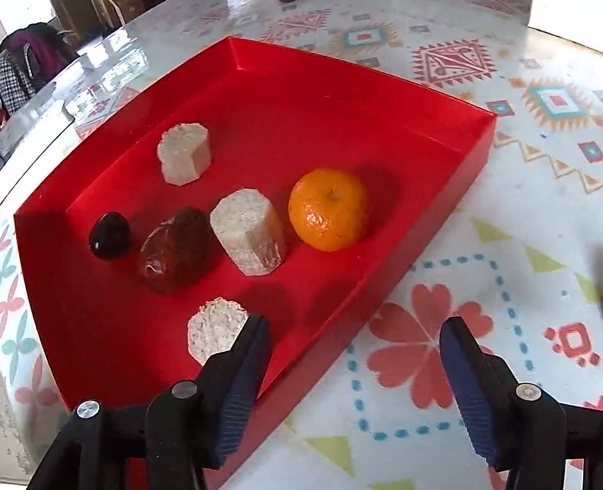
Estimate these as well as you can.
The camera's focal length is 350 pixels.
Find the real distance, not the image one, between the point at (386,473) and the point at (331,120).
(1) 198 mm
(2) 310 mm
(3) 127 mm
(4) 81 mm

(1) 198 mm

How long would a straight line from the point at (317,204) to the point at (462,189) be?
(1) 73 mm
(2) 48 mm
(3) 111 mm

(1) 73 mm

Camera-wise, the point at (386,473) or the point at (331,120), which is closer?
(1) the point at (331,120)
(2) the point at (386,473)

(2) the point at (386,473)

